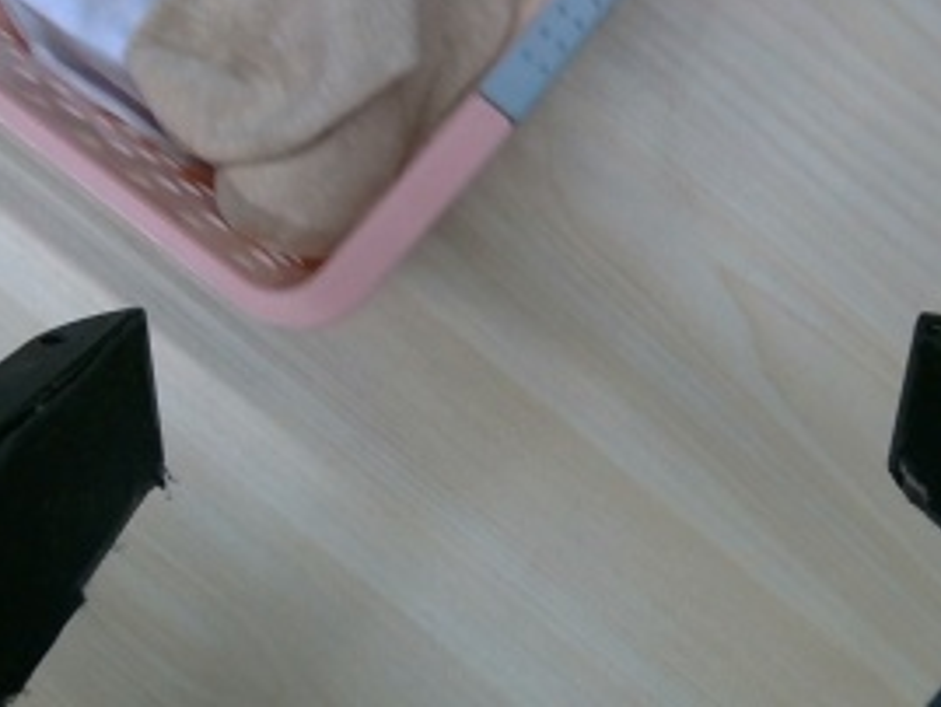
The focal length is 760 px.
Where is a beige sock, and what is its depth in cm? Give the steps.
Position in the image: (278, 40)
Edges: (152, 14), (418, 14)
Apparent size = 418 - 152 = 266 px
Actual size ≈ 7.3 cm
Distance = focal length × actual size / apparent size = 760 × 7.3 / 266 = 20.9 cm
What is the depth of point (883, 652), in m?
0.247
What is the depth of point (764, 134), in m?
0.242
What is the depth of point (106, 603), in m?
0.243
